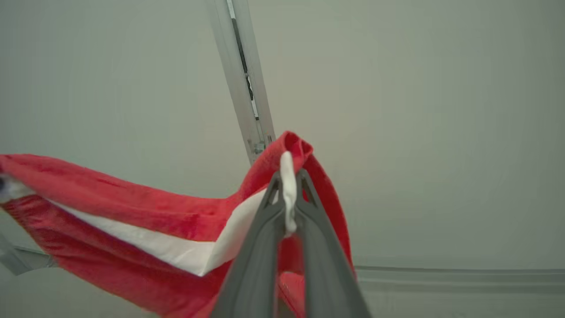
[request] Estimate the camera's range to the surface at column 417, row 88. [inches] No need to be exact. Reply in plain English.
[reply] From the lens, the surface at column 417, row 88 is about 16 inches away.
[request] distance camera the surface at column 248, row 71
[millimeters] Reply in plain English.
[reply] From where the picture was taken, the surface at column 248, row 71 is about 459 millimeters away.
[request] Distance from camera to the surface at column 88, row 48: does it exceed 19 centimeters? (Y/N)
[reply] Y
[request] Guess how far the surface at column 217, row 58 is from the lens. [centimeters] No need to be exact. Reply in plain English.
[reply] The distance between the lens and the surface at column 217, row 58 is 45 centimeters.
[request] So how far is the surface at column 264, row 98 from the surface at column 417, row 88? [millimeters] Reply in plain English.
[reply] The distance from the surface at column 264, row 98 to the surface at column 417, row 88 is 308 millimeters.
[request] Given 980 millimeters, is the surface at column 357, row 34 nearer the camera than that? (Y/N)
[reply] Y
